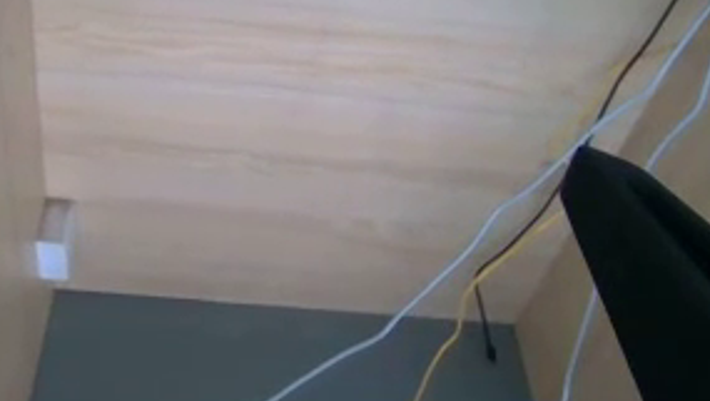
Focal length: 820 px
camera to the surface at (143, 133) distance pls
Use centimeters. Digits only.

102.9

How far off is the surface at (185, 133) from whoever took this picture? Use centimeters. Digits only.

103.7

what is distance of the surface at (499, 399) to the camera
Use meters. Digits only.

1.277

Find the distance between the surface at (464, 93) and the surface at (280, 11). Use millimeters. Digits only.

253

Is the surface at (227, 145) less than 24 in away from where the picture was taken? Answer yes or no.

no

